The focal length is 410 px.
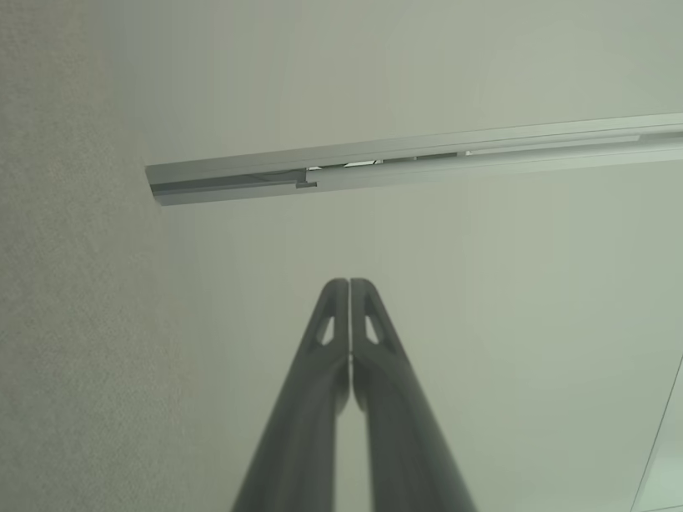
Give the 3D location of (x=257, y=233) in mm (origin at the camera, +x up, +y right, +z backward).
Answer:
(34, -125, -616)

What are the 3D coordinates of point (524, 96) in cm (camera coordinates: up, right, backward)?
(20.1, 22.9, -49.8)

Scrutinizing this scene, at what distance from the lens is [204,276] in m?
0.674

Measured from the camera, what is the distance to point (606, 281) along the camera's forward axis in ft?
2.024

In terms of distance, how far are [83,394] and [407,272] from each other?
0.436 m

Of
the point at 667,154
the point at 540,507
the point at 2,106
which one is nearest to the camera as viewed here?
the point at 2,106

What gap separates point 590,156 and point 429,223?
0.766 feet

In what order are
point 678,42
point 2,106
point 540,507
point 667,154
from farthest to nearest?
point 540,507
point 667,154
point 678,42
point 2,106

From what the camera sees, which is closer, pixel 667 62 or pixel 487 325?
pixel 667 62

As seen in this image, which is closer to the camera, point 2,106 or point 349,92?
point 2,106

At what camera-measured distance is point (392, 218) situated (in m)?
0.565

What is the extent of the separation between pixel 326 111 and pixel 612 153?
0.387 meters

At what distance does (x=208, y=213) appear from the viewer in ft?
2.034

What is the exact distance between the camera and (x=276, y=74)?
1.594ft

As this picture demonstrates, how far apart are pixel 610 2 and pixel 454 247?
0.352 metres

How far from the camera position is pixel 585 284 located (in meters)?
0.617

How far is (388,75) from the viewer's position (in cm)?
47.4

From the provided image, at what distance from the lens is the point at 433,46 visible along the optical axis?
462 millimetres

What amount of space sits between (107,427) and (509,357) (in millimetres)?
610

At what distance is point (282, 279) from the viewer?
63.5 cm

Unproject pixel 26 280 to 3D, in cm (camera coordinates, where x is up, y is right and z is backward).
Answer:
(-1.1, -13.7, -18.0)

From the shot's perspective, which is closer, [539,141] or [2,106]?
[2,106]

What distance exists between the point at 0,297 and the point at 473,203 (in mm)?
520
